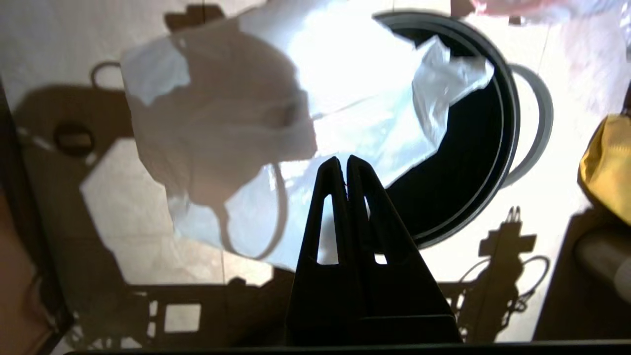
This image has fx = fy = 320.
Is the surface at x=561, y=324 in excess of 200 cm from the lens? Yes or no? no
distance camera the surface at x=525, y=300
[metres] 0.754
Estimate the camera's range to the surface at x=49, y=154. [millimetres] 525
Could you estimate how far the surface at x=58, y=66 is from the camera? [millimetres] 488
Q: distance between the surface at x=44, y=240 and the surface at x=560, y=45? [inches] 38.5
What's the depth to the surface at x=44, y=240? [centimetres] 56.6
